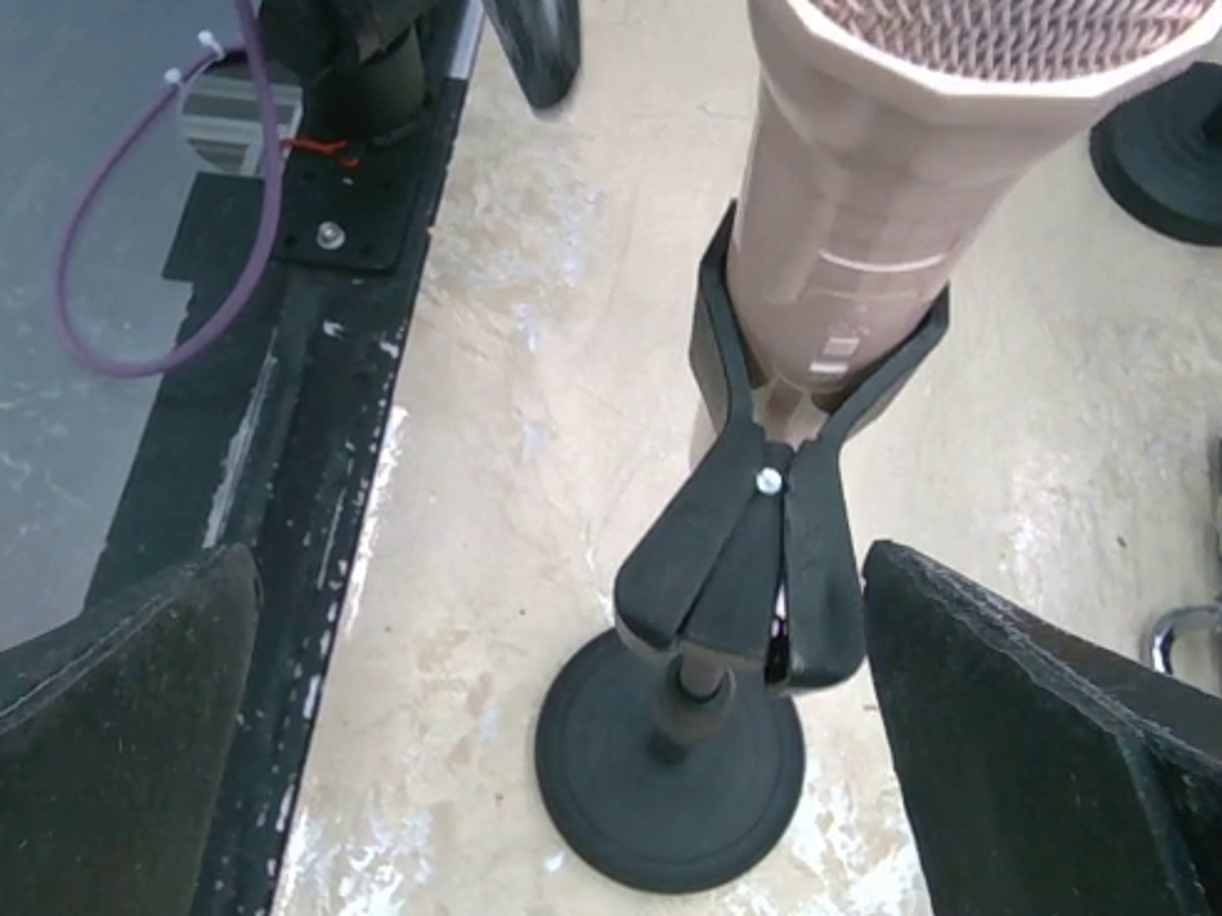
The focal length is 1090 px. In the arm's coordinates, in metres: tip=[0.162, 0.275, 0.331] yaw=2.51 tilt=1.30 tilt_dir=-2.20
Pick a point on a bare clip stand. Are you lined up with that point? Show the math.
Bare clip stand: pixel (673, 757)
Spot straight below the gripper: (573, 881)
Error right in the image ≈ 0.041 m
Error up in the image ≈ 0.045 m
Image right, in the arm's axes = (cos(yaw), sin(yaw)) = (cos(2.51), sin(2.51)) = (-0.807, 0.590)
Image up, in the arm's axes = (-sin(yaw), cos(yaw)) = (-0.590, -0.807)
Move = error right × image right + error up × image up = 0.041 × (-0.807, 0.590) + 0.045 × (-0.590, -0.807) = (-0.060, -0.012) m
Target = tip + move = (0.162, 0.275) + (-0.060, -0.012) = (0.102, 0.263) m
Distance to move = √((-0.060)² + (-0.012)²) = 0.061 m
Lined up (within 0.02 m)? 0.061 ≥ 0.02, so no
